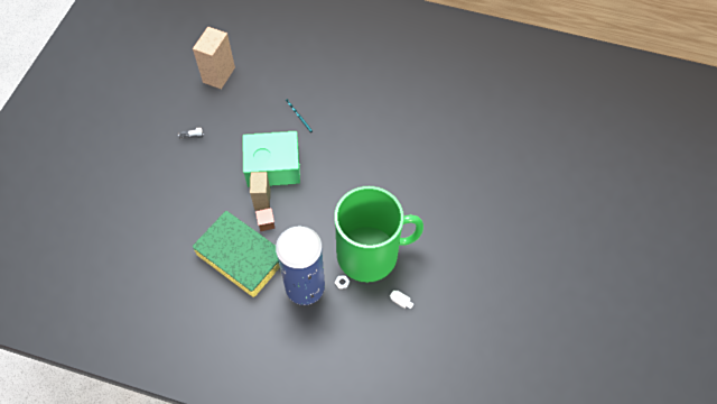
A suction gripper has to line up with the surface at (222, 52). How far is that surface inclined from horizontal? 89 deg.
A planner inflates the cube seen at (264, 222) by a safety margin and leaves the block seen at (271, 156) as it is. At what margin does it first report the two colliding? 5 cm.
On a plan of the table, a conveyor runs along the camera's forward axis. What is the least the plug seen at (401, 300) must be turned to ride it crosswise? 34 deg.
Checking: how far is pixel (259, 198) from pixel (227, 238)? 7 cm.
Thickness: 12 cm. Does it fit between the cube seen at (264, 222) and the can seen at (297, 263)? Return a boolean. False
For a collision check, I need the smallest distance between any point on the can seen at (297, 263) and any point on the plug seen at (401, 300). 9 cm.
